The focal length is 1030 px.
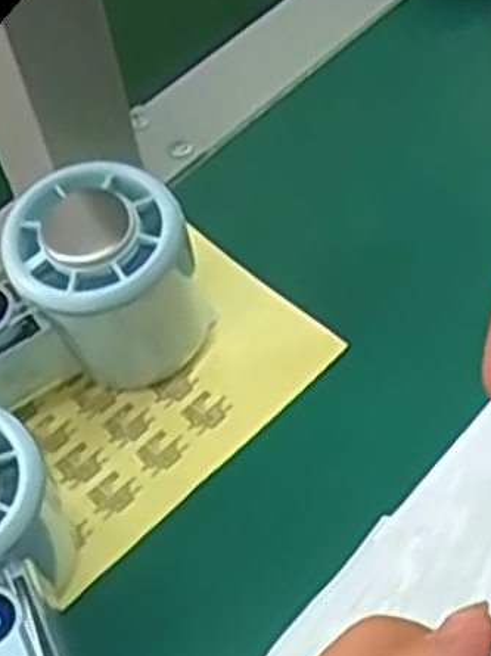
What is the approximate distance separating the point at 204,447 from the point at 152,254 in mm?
71

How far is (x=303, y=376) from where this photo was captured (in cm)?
38.2

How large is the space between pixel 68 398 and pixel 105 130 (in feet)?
0.34

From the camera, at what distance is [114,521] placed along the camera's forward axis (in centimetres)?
35.4

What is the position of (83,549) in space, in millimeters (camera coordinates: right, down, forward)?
(-54, 74, 347)

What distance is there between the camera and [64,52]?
1.327ft

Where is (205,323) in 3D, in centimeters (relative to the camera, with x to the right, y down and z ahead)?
(-1.4, -0.1, 39.0)

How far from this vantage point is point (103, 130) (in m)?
0.41

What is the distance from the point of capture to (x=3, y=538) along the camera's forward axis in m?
0.30

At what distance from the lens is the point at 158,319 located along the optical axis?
0.37 metres

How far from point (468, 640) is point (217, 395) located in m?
0.22

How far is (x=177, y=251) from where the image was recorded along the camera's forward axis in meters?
0.35

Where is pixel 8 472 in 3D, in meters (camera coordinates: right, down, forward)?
(-0.068, 0.042, 0.306)

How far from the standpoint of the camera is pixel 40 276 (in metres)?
0.35

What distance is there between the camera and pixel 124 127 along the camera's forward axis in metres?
0.41
